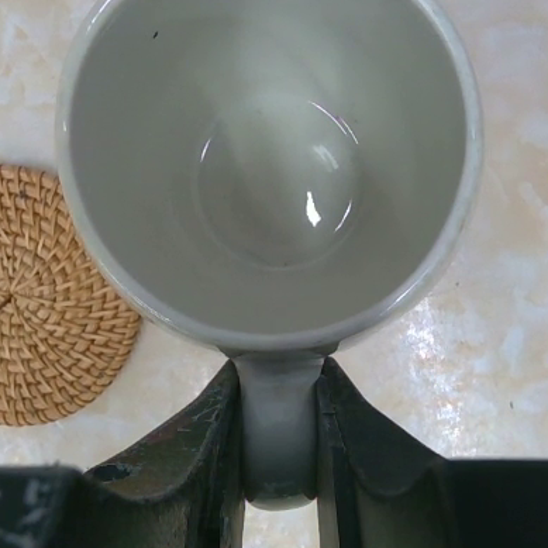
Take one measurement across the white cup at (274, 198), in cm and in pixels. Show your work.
Physical size ≈ 8.4 cm
Endpoints: (125, 295), (471, 72)
Size in the image = √((471 − 125)² + (295 − 72)²) = 412 px
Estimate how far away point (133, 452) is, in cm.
8.5
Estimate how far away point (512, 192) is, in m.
0.203
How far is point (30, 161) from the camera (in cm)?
20.9
